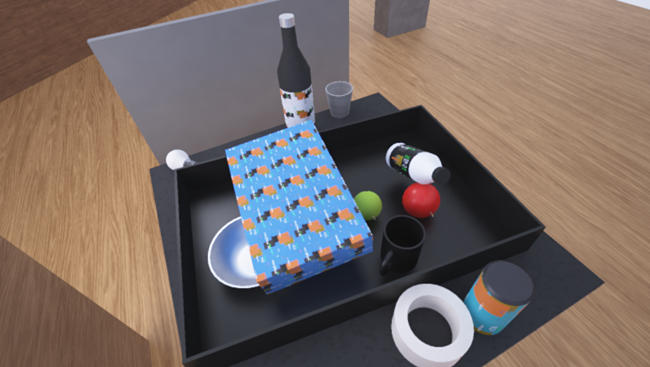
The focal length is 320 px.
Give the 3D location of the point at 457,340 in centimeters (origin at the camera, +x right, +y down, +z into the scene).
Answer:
(18.8, 22.3, 45.7)

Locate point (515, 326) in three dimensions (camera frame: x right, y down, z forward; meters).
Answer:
(0.302, 0.227, 0.511)

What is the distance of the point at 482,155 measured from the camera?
195.8 cm

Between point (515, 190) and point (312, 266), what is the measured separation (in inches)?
64.65

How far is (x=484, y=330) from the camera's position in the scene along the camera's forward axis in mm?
490

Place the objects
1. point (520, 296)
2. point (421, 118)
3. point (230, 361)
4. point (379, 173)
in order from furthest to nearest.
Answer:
point (421, 118)
point (379, 173)
point (230, 361)
point (520, 296)

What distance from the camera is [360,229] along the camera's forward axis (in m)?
0.510

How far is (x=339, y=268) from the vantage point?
59.2cm

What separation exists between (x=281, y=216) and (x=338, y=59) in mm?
733

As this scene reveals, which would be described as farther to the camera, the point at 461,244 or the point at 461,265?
the point at 461,244

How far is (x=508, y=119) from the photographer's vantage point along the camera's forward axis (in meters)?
2.179

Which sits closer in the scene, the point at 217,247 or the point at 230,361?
the point at 230,361

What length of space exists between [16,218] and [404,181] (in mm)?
2199

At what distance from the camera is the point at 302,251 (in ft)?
1.644

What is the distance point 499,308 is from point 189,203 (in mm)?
619

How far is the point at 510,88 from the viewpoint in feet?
7.974

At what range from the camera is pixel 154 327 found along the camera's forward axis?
136.1 cm

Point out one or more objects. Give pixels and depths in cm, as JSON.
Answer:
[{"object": "box", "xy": [294, 207], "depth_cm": 55.2}, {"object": "bottle", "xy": [416, 164], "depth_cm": 60.1}, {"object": "bulb", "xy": [178, 159], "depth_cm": 76.3}]
